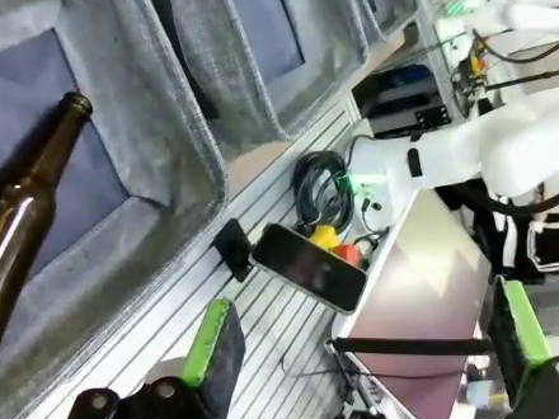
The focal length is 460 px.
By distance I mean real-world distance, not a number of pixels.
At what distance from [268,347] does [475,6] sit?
172.2cm

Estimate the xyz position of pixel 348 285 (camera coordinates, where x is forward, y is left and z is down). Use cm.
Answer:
(62.8, -9.5, 10.5)

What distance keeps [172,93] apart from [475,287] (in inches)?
43.62

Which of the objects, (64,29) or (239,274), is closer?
(64,29)

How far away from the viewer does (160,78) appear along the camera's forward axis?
1.102 feet

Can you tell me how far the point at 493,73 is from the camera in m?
2.017

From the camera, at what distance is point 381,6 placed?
0.842 meters

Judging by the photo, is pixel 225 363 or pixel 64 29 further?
pixel 64 29

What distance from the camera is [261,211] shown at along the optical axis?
74.5cm

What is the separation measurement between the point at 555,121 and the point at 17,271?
78.3cm

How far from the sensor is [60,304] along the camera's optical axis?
1.024 ft

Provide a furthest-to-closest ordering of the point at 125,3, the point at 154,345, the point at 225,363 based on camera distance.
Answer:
the point at 154,345 → the point at 125,3 → the point at 225,363

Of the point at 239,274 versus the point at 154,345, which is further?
the point at 239,274

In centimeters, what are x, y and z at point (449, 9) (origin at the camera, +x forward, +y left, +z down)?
(180.9, -75.2, -87.6)

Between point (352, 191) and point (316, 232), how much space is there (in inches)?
6.39

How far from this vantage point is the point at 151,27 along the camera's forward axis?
12.42 inches

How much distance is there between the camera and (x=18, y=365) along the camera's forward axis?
272 mm

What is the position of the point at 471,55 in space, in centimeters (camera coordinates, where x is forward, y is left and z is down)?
(184.1, -85.5, -67.5)

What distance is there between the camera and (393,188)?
0.905m

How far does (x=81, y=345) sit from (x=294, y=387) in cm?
56.6

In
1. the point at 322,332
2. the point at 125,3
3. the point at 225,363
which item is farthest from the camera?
the point at 322,332

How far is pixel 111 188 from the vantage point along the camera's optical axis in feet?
1.192

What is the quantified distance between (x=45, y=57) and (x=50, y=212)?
129mm
